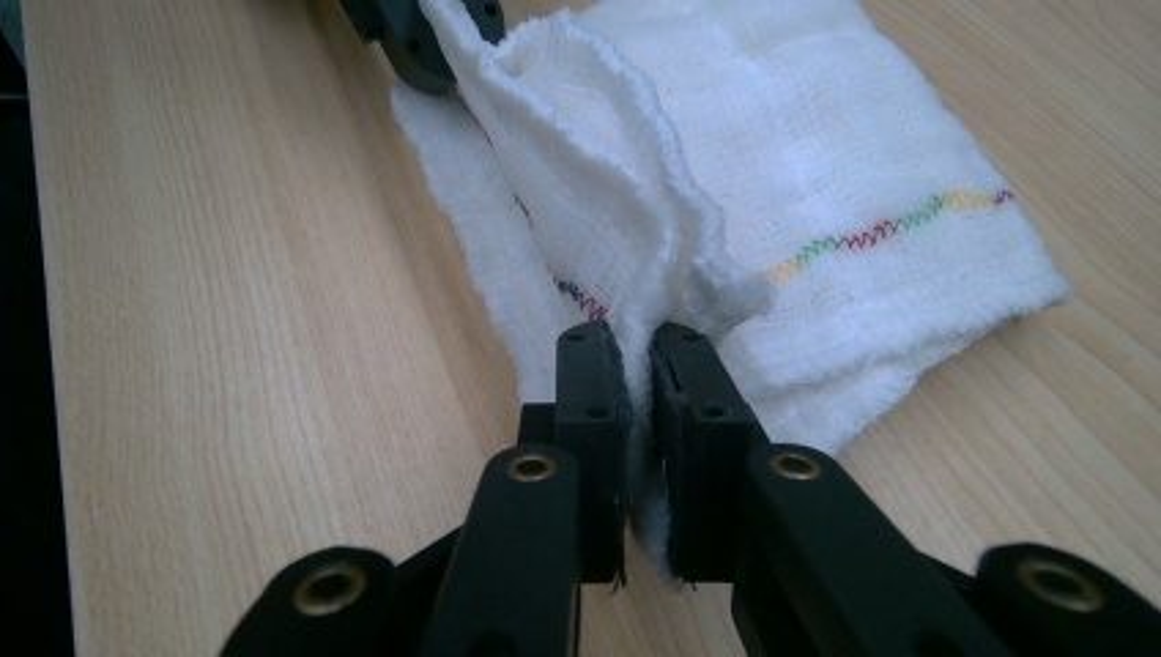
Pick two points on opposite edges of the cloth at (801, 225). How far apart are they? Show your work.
Actual size ≈ 13.4 cm
Edges: (455, 225), (1030, 225)
Size in pixels = 1030 - 455 = 575 px
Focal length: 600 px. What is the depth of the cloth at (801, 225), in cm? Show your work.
Depth = focal length × actual size / size in pixels = 600 × 13.4 / 575 = 14.0 cm
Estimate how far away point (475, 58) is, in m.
0.11
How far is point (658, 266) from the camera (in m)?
0.10
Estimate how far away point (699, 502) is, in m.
0.07
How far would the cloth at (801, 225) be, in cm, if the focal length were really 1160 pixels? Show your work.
Depth = focal length × actual size / size in pixels = 1160 × 13.4 / 575 = 27.0 cm
